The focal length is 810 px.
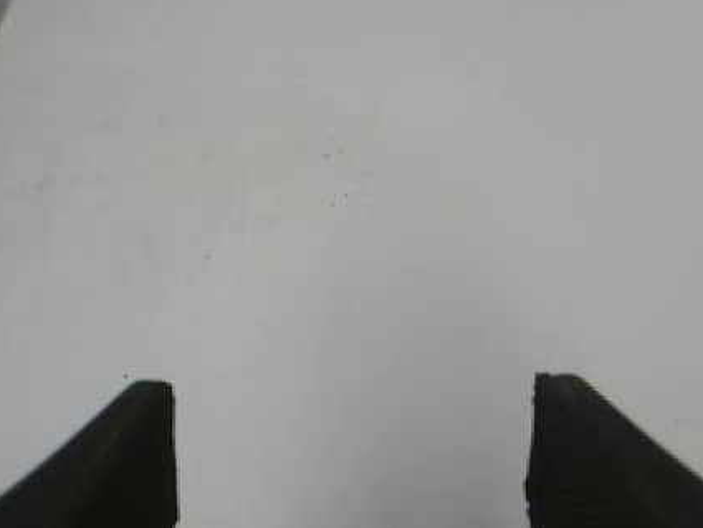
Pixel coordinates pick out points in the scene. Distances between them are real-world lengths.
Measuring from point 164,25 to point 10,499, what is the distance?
498 mm

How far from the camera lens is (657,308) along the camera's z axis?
0.414 meters

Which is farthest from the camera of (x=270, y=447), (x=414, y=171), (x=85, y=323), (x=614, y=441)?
(x=414, y=171)

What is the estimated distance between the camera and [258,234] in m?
0.438

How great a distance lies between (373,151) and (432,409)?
0.556 feet

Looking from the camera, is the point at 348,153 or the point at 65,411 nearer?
the point at 65,411

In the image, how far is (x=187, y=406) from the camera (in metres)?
0.375

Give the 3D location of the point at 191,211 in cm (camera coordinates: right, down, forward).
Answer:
(-8.8, -2.9, 44.7)

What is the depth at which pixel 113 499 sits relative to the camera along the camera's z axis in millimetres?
93

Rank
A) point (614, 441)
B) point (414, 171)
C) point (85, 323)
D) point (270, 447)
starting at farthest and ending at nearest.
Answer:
1. point (414, 171)
2. point (85, 323)
3. point (270, 447)
4. point (614, 441)

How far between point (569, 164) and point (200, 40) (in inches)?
9.83

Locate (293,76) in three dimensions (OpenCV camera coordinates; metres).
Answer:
(-0.037, -0.118, 0.515)

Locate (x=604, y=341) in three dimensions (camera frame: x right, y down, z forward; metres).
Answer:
(0.125, 0.039, 0.401)

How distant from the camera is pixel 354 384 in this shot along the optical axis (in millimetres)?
383

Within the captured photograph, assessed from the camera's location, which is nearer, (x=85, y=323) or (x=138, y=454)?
(x=138, y=454)

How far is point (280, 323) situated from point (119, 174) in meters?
0.137

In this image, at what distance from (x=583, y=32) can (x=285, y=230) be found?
261 millimetres

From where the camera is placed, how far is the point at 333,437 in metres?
0.367

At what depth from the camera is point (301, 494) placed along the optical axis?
351mm

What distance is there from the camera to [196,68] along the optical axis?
0.517 meters

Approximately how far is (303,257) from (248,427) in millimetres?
101

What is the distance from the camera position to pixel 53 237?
43.3 cm

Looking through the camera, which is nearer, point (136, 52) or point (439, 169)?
point (439, 169)
